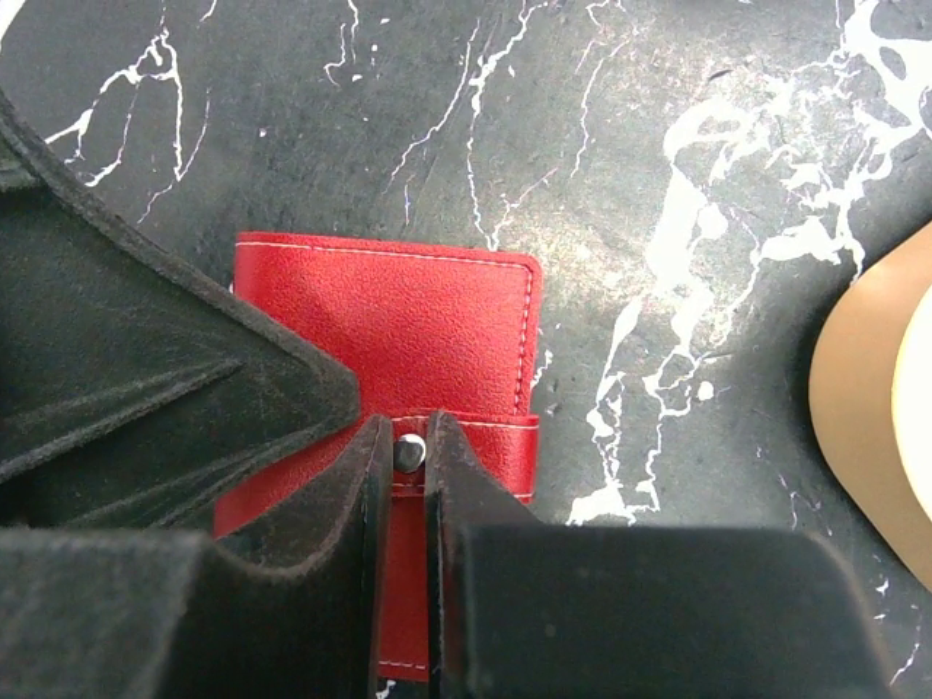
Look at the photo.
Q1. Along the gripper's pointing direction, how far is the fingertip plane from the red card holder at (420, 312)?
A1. 0.022 metres.

